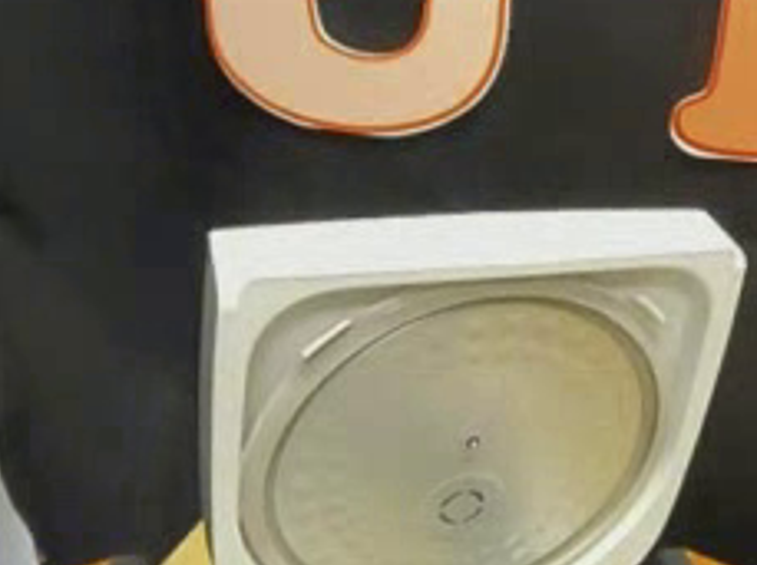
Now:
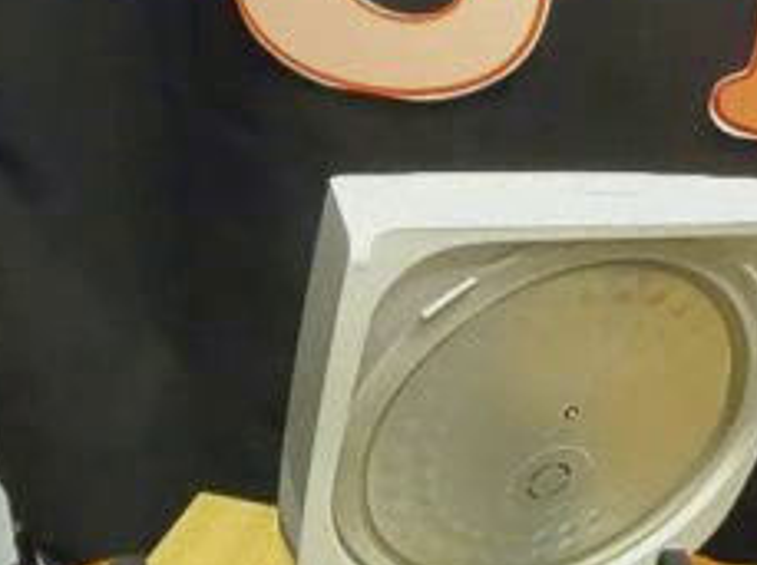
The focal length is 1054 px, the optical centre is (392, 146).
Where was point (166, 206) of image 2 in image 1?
[163, 245]
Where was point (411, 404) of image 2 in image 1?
[306, 439]
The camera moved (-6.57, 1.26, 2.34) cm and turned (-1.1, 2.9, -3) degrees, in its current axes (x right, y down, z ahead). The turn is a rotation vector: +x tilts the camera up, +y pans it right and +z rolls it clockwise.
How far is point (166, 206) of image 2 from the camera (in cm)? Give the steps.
In image 1: (163, 245)
Lens distortion: too large to triangulate
Depth by eye ≈ 94.8 cm
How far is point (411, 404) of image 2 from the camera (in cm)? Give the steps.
In image 1: (306, 439)
Lens distortion: too large to triangulate
Depth by eye ≈ 36.4 cm
